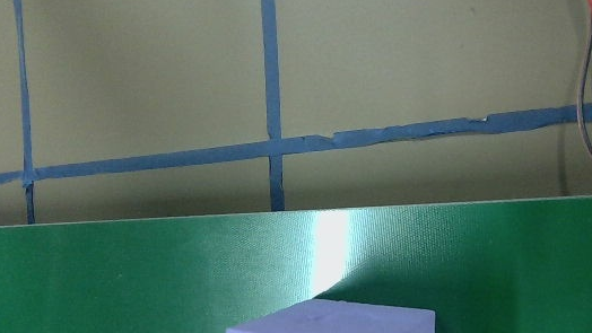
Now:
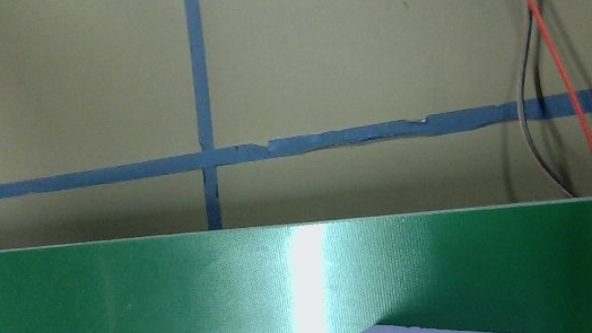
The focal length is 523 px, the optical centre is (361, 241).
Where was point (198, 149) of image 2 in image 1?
[266, 138]
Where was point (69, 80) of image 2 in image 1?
[146, 70]
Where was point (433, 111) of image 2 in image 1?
[494, 110]
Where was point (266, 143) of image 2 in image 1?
[331, 135]
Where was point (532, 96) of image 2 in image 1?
[590, 100]
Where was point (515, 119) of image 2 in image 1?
[573, 121]
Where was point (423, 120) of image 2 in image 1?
[484, 118]
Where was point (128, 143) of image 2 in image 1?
[198, 130]
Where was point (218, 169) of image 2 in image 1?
[284, 158]
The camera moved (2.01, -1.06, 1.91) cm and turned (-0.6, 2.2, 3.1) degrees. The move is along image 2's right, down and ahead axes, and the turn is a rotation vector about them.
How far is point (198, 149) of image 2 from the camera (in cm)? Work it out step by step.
Same point in image 1: (266, 138)
Lens distortion: small
Corrected for the turn = (266, 138) rotated by (0.6, -2.2, -3.1) degrees = (239, 137)
Parallax in x = 239 - 198 = 41 px
Pixels from centre = 239 - 361 = -122 px
Depth = (focal length × move right - pixels from centre × move ahead) / parallax = (523 × 2.01 - (-122) × 1.91) / 41 = (1051.23 - (-233.02)) / 41 = 1284.25 / 41 = 31.3 cm
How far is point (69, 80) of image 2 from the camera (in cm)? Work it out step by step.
Same point in image 1: (146, 70)
Lens distortion: small
Corrected for the turn = (146, 70) rotated by (0.6, -2.2, -3.1) degrees = (112, 74)
Parallax in x = 112 - 69 = 43 px
Pixels from centre = 112 - 361 = -249 px
Depth = (focal length × move right - pixels from centre × move ahead) / parallax = (523 × 2.01 - (-249) × 1.91) / 43 = (1051.23 - (-475.59)) / 43 = 1526.82 / 43 = 35.5 cm
